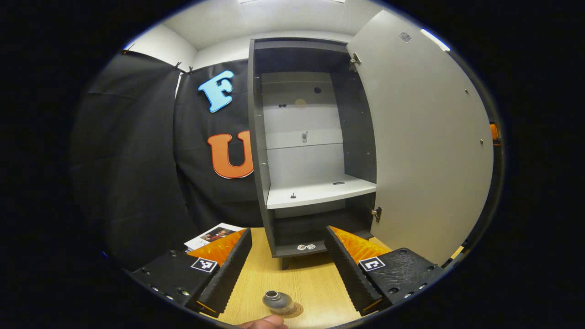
pixel (x=204, y=70) minus pixel (x=322, y=266) depth: 12 in
pixel (x=300, y=260) depth from viewpoint: 19 in
pixel (x=324, y=79) depth value: 23 in
